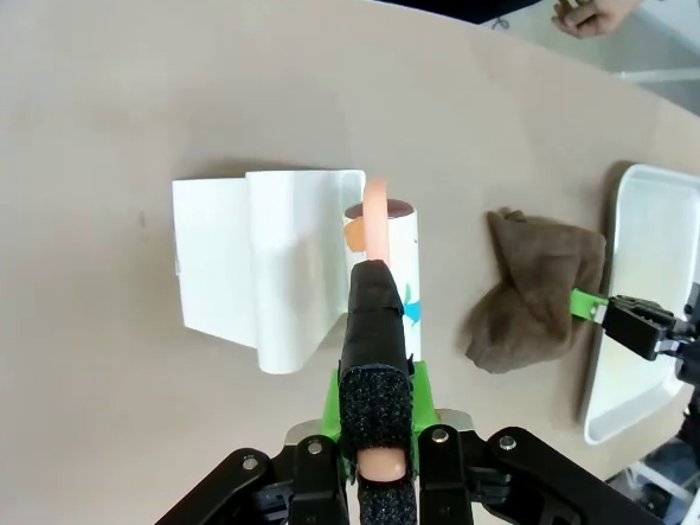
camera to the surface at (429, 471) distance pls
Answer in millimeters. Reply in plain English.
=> The z-distance from the camera to the surface at (429, 471) is 94 millimeters.
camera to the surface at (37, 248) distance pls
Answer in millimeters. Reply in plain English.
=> The z-distance from the camera to the surface at (37, 248) is 246 millimeters.
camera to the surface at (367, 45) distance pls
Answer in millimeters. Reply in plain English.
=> The z-distance from the camera to the surface at (367, 45) is 303 millimeters.
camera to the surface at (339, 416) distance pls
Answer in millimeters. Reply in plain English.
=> The z-distance from the camera to the surface at (339, 416) is 121 millimeters.
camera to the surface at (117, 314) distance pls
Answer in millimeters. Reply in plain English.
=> The z-distance from the camera to the surface at (117, 314) is 276 millimeters.
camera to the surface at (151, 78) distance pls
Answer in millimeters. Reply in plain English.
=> The z-distance from the camera to the surface at (151, 78) is 255 millimeters.
